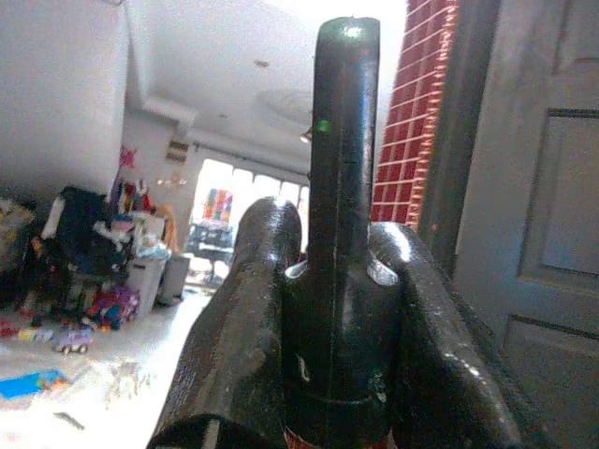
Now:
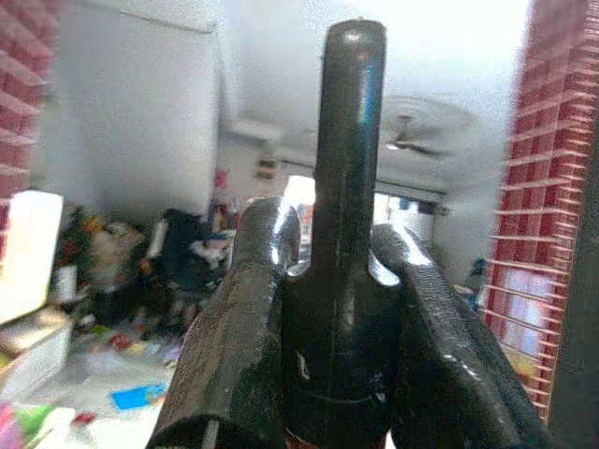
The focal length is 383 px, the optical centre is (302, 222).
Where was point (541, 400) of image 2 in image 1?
hidden
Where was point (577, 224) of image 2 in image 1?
[418, 212]
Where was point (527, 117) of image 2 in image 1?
[393, 127]
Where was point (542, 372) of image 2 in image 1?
hidden
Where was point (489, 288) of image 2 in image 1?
hidden
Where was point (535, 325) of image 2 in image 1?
hidden
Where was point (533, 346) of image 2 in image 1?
hidden
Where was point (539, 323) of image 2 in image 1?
hidden
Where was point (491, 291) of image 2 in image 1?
hidden
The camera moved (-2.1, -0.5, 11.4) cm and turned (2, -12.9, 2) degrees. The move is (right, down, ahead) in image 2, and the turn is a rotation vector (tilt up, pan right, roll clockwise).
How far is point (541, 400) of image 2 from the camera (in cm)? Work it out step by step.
In image 1: hidden, so can't triangulate
Depth by eye ≈ 57.8 cm
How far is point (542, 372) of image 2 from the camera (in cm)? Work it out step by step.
In image 1: hidden, so can't triangulate
Depth by eye ≈ 58.1 cm
